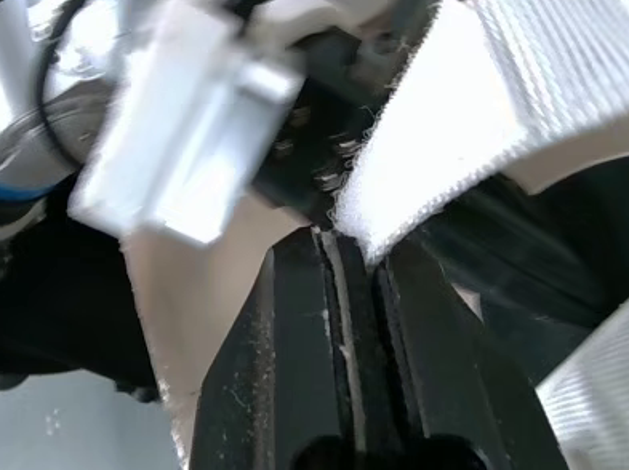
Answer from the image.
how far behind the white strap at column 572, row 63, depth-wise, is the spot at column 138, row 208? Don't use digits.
five centimetres
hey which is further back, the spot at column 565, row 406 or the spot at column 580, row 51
the spot at column 565, row 406
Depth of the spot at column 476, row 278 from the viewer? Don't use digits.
fifteen centimetres
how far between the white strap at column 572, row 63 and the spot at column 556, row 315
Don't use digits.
ten centimetres
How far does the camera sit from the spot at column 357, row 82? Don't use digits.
fifteen centimetres
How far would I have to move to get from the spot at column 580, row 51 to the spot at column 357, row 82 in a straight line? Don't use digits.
nine centimetres
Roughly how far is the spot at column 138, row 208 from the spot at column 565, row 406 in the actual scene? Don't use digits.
ten centimetres
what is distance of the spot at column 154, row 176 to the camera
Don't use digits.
eleven centimetres
